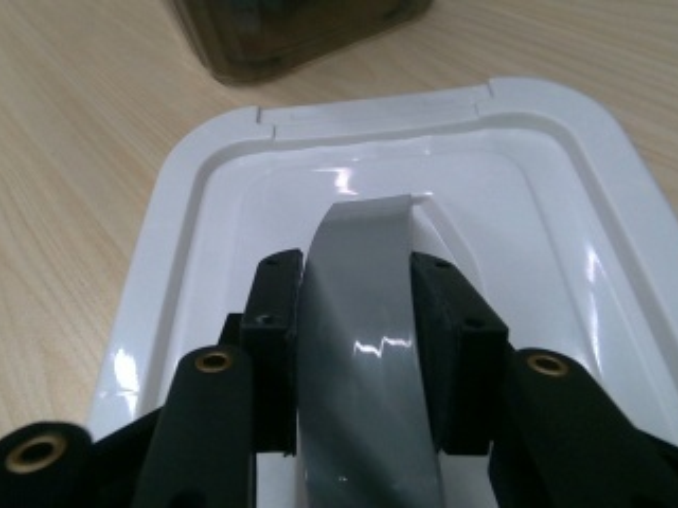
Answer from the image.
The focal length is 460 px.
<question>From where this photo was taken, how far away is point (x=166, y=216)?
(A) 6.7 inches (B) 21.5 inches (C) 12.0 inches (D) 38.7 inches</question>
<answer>A</answer>
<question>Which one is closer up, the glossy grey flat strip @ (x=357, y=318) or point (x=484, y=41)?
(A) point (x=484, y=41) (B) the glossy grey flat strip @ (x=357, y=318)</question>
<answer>B</answer>
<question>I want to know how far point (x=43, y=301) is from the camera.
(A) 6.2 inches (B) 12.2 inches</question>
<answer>A</answer>
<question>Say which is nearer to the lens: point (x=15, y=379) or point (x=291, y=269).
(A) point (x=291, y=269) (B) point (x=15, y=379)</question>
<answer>A</answer>
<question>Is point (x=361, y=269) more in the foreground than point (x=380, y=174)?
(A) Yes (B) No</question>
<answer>A</answer>
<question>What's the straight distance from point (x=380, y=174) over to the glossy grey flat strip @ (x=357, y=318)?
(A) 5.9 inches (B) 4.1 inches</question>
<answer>B</answer>
